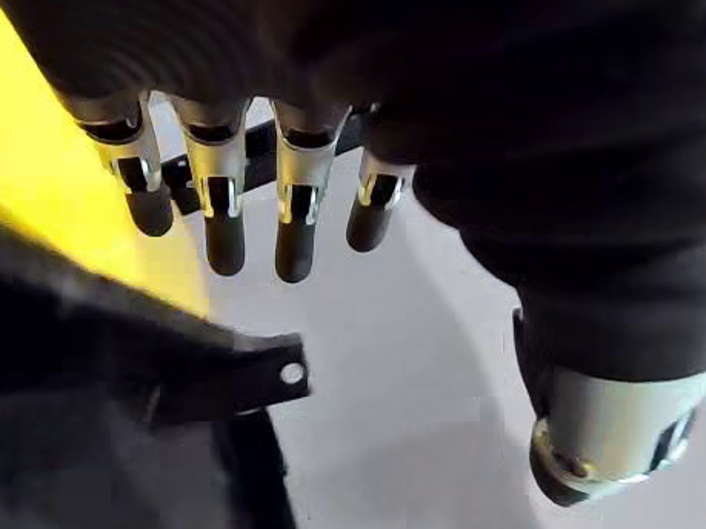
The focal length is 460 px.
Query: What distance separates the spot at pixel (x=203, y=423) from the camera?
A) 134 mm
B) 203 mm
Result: A)
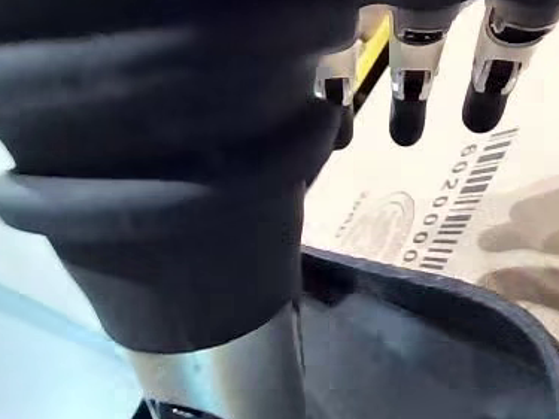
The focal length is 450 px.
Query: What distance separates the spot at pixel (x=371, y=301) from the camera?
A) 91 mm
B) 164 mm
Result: B)
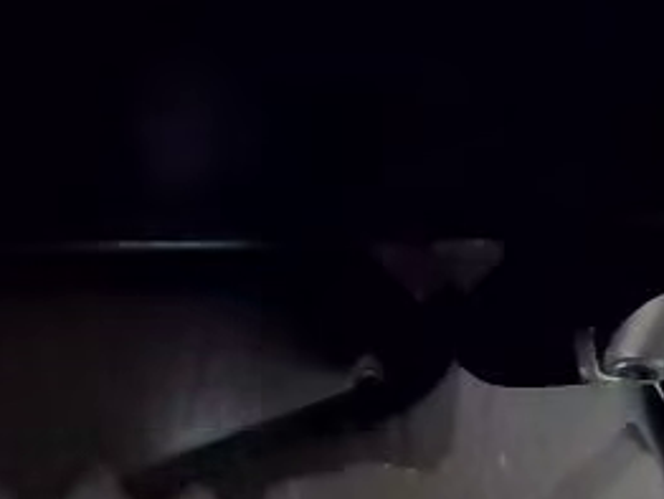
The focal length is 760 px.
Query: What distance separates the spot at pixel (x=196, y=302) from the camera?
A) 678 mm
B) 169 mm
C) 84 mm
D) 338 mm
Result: C)
